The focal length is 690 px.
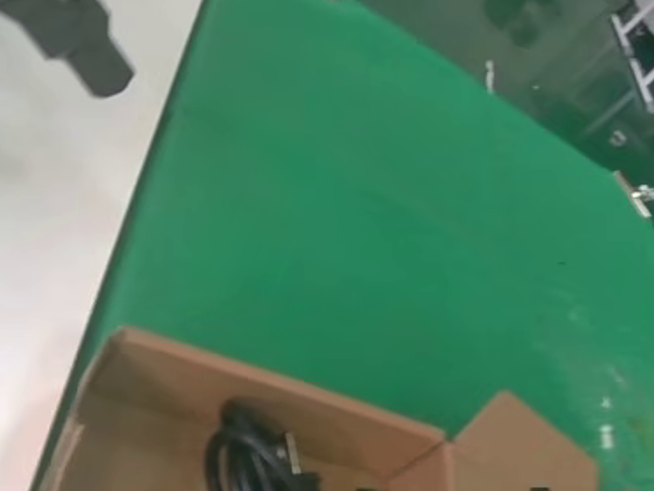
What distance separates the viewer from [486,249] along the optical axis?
60.3 centimetres

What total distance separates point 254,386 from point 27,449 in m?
0.098

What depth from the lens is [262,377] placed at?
33.1cm

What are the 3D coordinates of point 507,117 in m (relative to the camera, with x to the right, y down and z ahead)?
(0.213, -0.152, 0.800)

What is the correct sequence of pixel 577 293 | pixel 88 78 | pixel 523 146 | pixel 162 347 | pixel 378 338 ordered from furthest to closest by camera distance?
1. pixel 523 146
2. pixel 577 293
3. pixel 378 338
4. pixel 88 78
5. pixel 162 347

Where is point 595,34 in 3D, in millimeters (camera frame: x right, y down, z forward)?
(1584, -1254, 3946)

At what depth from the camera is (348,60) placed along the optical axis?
0.674 meters

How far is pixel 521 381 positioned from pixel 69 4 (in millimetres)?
386

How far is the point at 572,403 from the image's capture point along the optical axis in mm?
532

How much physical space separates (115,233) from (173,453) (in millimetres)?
134

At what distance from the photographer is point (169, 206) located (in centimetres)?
43.8

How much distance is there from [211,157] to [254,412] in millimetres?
203

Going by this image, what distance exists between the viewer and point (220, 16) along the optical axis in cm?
59.8

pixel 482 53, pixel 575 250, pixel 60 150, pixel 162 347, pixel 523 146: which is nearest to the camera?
pixel 162 347

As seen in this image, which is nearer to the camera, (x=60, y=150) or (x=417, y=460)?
(x=417, y=460)

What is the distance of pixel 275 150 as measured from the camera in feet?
1.729

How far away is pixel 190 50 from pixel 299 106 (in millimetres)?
93

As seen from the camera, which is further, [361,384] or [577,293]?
[577,293]

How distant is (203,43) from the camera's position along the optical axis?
563 millimetres

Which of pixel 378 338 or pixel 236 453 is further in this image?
pixel 378 338

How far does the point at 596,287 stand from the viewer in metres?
0.670

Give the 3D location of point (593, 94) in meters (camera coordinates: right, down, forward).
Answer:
(1.364, -0.779, 3.414)

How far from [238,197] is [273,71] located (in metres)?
0.162
